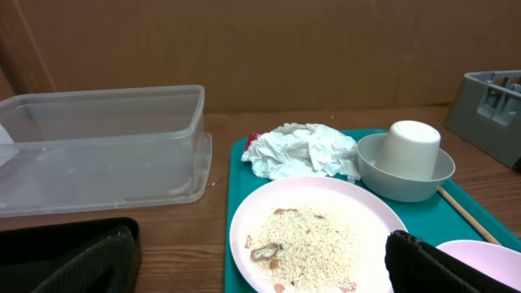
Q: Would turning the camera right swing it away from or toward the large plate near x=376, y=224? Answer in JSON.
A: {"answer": "toward"}
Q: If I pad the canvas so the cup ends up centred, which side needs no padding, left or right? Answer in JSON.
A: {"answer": "left"}
